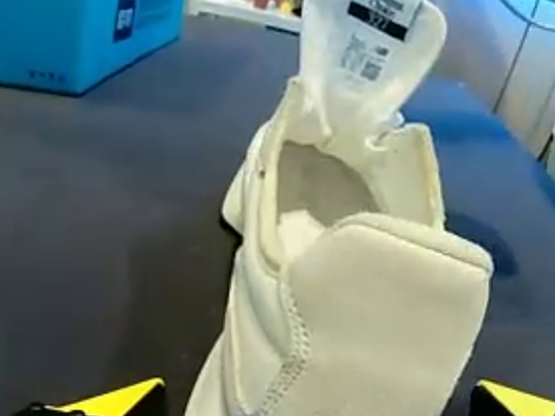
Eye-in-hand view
nearer of the tongue @ (368, 37) and the surface at (75, 210) ... The tongue @ (368, 37).
more distant of the surface at (459, 111) / the surface at (421, 119) ... The surface at (459, 111).
camera range to the surface at (153, 412) ... 9 centimetres.
the surface at (75, 210) distance from the tongue @ (368, 37) ... 21 centimetres.
distance between the surface at (411, 89) and the surface at (153, 412) ... 18 centimetres.
the surface at (123, 326) range from camera ... 19 centimetres.
measured depth of the surface at (366, 141) ... 22 centimetres.
